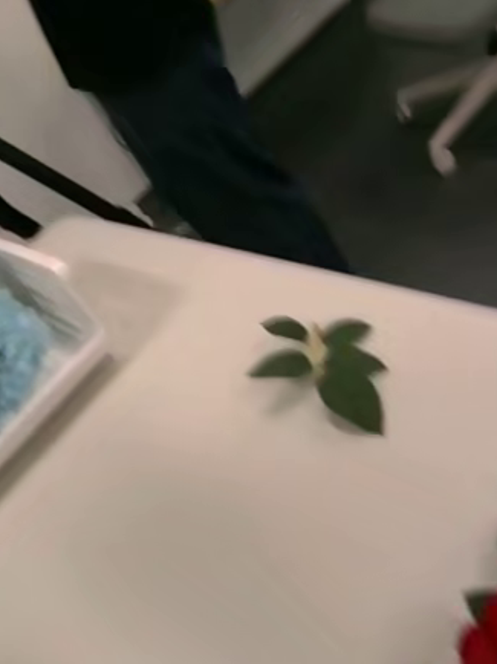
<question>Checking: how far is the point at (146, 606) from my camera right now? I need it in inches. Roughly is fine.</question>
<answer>18 in.</answer>
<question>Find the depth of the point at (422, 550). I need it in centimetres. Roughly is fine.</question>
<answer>The point at (422, 550) sits about 39 cm away.</answer>
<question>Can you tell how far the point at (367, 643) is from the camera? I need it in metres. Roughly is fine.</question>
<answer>I'd say 0.36 m.</answer>
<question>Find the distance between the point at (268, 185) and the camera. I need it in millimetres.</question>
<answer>971 mm, roughly.</answer>
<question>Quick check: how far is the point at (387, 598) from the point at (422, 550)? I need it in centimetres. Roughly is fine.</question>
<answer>About 4 cm apart.</answer>
